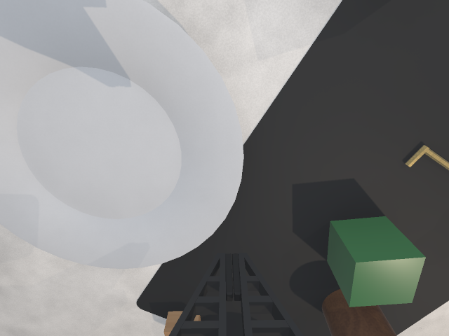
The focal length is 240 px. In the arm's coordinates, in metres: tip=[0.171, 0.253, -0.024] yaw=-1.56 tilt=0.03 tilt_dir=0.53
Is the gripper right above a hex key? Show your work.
Hex key: at (429, 154)
Going straight down, the gripper lands at: (230, 183)
Offset right in the image ~ 0.132 m
Offset up in the image ~ 0.017 m
Image right, in the arm's axes = (cos(yaw), sin(yaw)) = (cos(-1.56), sin(-1.56)) = (0.011, -1.000)
Image up, in the arm's axes = (-sin(yaw), cos(yaw)) = (1.000, 0.011)
Move = offset right * image right + offset up * image up = 0.132 * (0.011, -1.000) + 0.017 * (1.000, 0.011) = (0.018, -0.132) m
Goal = tip + move = (0.171, 0.253) + (0.018, -0.132) = (0.189, 0.121) m
Length of the move = sqrt(0.018**2 + (-0.132)**2) = 0.133 m
Lined up (within 0.02 m)? 0.133 >= 0.02, so no
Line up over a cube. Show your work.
Cube: at (373, 262)
Going straight down, the gripper lands at: (230, 183)
Offset right in the image ~ 0.089 m
Offset up in the image ~ -0.040 m
Image right, in the arm's axes = (cos(yaw), sin(yaw)) = (cos(-1.56), sin(-1.56)) = (0.011, -1.000)
Image up, in the arm's axes = (-sin(yaw), cos(yaw)) = (1.000, 0.011)
Move = offset right * image right + offset up * image up = 0.089 * (0.011, -1.000) + (-0.040) * (1.000, 0.011) = (-0.039, -0.089) m
Goal = tip + move = (0.171, 0.253) + (-0.039, -0.089) = (0.132, 0.164) m
Length of the move = sqrt((-0.039)**2 + (-0.089)**2) = 0.097 m
Lined up before the move (within 0.02 m)? 0.097 >= 0.02, so no
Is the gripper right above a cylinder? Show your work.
Cylinder: at (354, 318)
Going straight down, the gripper lands at: (230, 183)
Offset right in the image ~ 0.099 m
Offset up in the image ~ -0.114 m
Image right, in the arm's axes = (cos(yaw), sin(yaw)) = (cos(-1.56), sin(-1.56)) = (0.011, -1.000)
Image up, in the arm's axes = (-sin(yaw), cos(yaw)) = (1.000, 0.011)
Move = offset right * image right + offset up * image up = 0.099 * (0.011, -1.000) + (-0.114) * (1.000, 0.011) = (-0.113, -0.100) m
Goal = tip + move = (0.171, 0.253) + (-0.113, -0.100) = (0.058, 0.153) m
Length of the move = sqrt((-0.113)**2 + (-0.100)**2) = 0.151 m
Lined up (within 0.02 m)? 0.151 >= 0.02, so no
